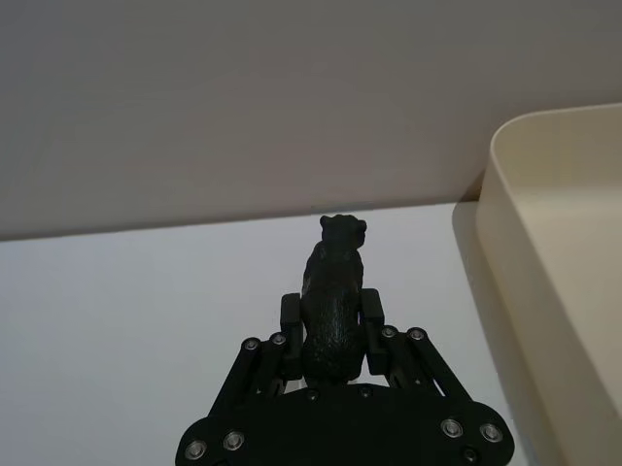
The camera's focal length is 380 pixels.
The distance from the camera to the spot at pixel (542, 85) comes out to 0.265 m.
Weighing the spot at pixel (451, 447) against the spot at pixel (527, 165) for camera distance, the nearer is the spot at pixel (451, 447).
Measured from the camera, the closer of the spot at pixel (395, 428) and the spot at pixel (208, 35) is the spot at pixel (395, 428).
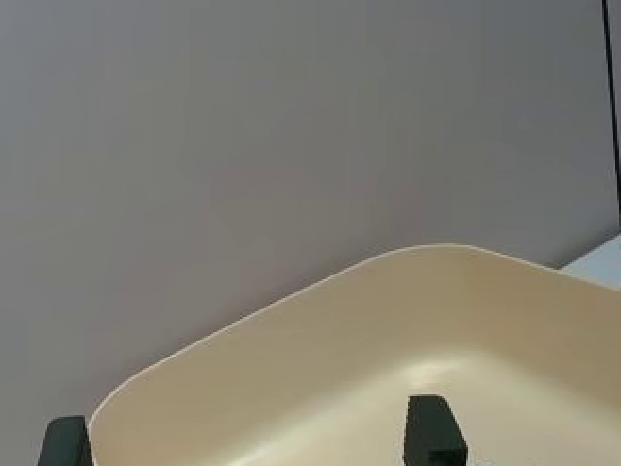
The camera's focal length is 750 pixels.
The distance from the camera to the spot at pixel (601, 319) comes out to 0.372 m.
Weighing the spot at pixel (146, 142) against the spot at pixel (544, 263) for camera distance, the nearer is the spot at pixel (146, 142).
Measured from the camera, the closer of the spot at pixel (565, 136) and the spot at pixel (384, 261) is the spot at pixel (384, 261).
